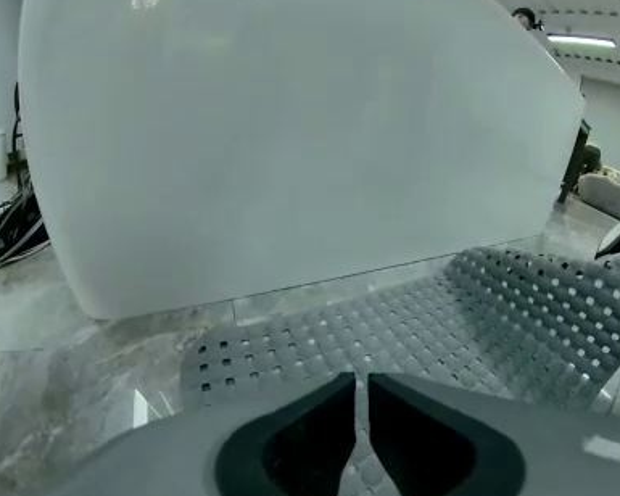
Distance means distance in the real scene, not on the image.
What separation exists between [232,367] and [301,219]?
0.221m

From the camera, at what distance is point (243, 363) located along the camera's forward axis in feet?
0.908

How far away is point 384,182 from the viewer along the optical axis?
0.381 m

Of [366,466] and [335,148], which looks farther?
[335,148]

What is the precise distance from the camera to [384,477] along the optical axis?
0.160 m

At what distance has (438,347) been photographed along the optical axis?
291 mm

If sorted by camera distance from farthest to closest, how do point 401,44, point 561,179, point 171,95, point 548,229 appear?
point 548,229
point 561,179
point 401,44
point 171,95

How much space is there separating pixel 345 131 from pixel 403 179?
0.139 metres

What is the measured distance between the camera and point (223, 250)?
13.65 inches

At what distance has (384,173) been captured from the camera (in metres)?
0.372

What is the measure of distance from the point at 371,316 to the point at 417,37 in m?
0.425

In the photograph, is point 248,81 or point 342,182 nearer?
point 248,81

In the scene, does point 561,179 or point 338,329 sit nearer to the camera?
point 338,329

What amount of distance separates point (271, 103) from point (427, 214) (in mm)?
350

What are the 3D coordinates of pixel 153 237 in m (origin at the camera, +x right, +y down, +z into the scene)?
(-0.207, -0.015, 0.307)

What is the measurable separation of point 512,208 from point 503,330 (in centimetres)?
48.4

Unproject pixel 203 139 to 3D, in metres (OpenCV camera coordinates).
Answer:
(-0.127, -0.126, 0.273)

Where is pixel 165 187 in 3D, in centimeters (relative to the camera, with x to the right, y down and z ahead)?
(-17.8, -7.4, 28.4)

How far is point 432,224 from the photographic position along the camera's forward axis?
0.470 m

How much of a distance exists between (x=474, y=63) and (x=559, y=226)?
122.7cm

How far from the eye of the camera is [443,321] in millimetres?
333

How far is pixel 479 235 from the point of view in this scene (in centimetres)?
55.9

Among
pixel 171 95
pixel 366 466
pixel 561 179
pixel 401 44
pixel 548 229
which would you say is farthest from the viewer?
pixel 548 229
